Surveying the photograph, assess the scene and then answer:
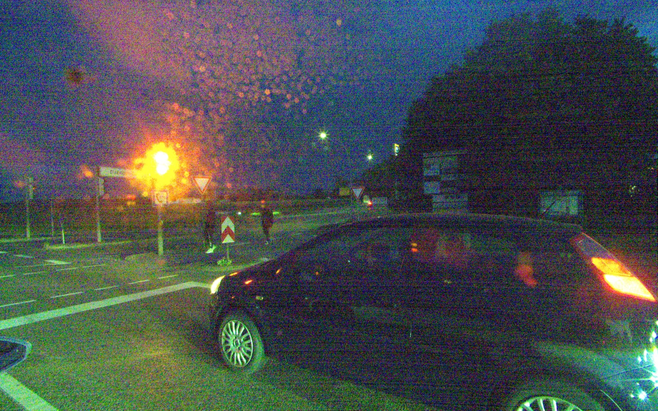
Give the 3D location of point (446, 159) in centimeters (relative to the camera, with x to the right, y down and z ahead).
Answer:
(862, -369, 2479)

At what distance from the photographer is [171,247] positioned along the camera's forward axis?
49.6 feet

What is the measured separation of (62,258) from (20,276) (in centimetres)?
393

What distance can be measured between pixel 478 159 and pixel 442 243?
2081cm

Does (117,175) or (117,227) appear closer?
(117,175)

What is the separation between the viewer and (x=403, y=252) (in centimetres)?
268

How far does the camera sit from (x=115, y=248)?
48.8 feet

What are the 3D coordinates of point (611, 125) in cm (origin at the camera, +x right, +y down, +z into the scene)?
(1578, -463, 1882)

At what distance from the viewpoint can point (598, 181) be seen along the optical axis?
20693 millimetres

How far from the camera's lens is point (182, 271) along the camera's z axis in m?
8.84

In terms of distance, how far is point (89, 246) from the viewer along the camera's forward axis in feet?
51.6

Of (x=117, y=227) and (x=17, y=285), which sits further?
(x=117, y=227)

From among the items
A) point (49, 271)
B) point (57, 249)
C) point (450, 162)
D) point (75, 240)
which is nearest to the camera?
point (49, 271)

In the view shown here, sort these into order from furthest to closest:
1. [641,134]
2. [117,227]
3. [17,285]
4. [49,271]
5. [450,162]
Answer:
1. [117,227]
2. [450,162]
3. [641,134]
4. [49,271]
5. [17,285]

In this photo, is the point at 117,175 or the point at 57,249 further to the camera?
the point at 117,175

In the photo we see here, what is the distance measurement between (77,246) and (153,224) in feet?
57.1

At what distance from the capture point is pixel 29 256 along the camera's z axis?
12.3 metres

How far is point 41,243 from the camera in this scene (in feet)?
58.2

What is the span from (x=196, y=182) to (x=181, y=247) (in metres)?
3.15

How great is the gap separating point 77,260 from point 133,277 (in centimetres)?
476

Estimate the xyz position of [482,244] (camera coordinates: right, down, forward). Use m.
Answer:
(1.03, 0.21, 2.27)

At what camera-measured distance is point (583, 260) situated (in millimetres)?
1870

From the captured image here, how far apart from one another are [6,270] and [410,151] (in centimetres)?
2385
